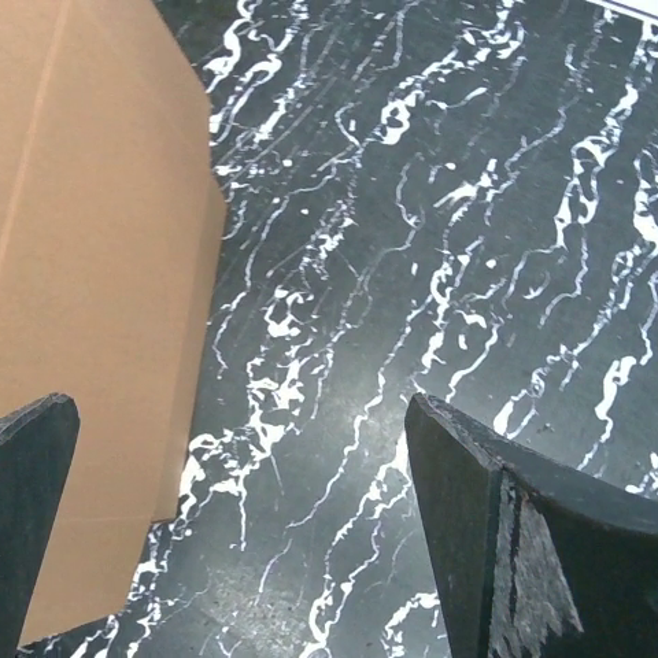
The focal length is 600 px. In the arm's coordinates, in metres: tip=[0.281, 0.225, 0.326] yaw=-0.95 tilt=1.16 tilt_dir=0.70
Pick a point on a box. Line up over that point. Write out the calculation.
Box: pixel (26, 277)
Going straight down, the gripper lands at: (321, 473)
Offset right in the picture ≈ -0.116 m
Offset up in the picture ≈ 0.077 m
Picture right, in the arm's axes = (cos(yaw), sin(yaw)) = (cos(-0.95), sin(-0.95)) = (0.582, -0.813)
Picture up, in the arm's axes = (-sin(yaw), cos(yaw)) = (0.813, 0.582)
Move = offset right * picture right + offset up * picture up = -0.116 * (0.582, -0.813) + 0.077 * (0.813, 0.582) = (-0.005, 0.139) m
Goal = tip + move = (0.281, 0.225) + (-0.005, 0.139) = (0.276, 0.364) m
Distance to move = sqrt((-0.005)^2 + 0.139^2) = 0.139 m
Lined up before the move (within 0.02 m)? 0.139 >= 0.02, so no
